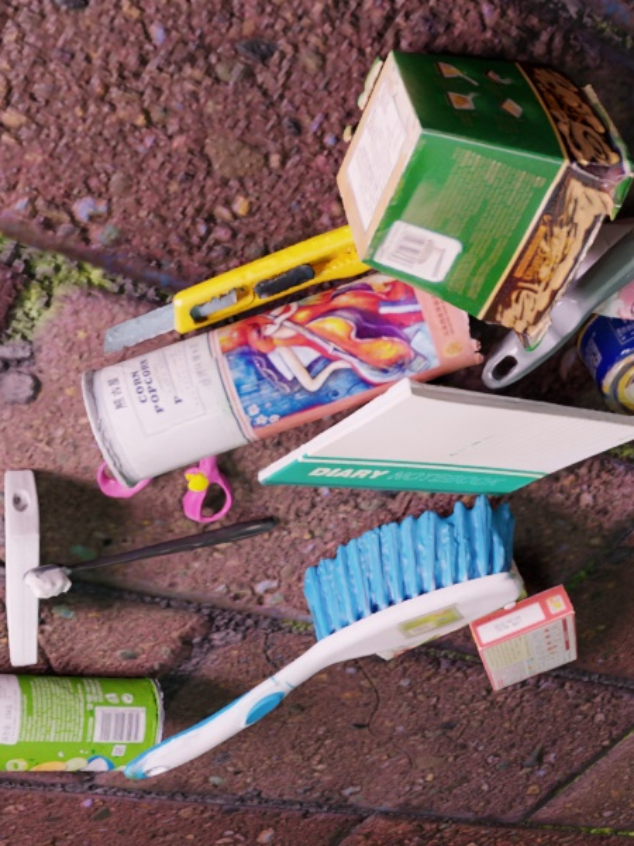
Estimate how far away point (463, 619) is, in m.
0.946
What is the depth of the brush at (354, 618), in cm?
91.3
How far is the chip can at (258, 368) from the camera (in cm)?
73.2
